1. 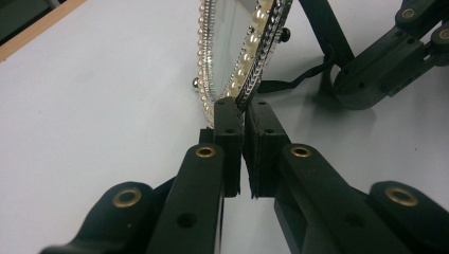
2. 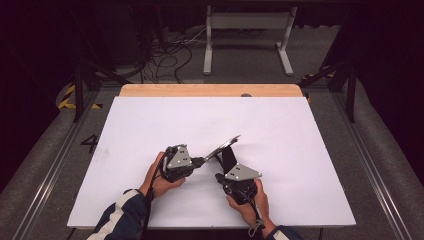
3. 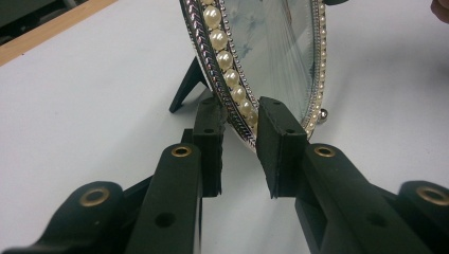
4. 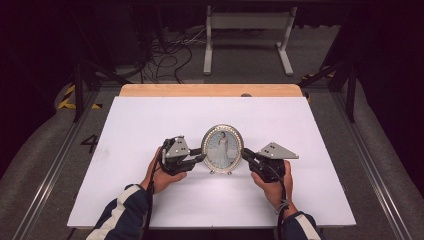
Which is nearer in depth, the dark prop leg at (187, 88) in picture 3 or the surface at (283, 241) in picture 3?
The surface at (283, 241) in picture 3
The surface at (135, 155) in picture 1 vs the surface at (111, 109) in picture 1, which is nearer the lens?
The surface at (135, 155) in picture 1
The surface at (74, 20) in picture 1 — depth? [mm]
319mm
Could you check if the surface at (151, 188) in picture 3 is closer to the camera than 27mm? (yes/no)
No
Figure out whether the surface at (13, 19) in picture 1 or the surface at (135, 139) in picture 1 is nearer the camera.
The surface at (135, 139) in picture 1
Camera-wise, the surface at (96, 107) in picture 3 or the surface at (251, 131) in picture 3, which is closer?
The surface at (251, 131) in picture 3
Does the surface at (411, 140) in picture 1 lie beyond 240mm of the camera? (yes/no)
No
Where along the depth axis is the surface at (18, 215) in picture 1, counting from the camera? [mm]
156mm
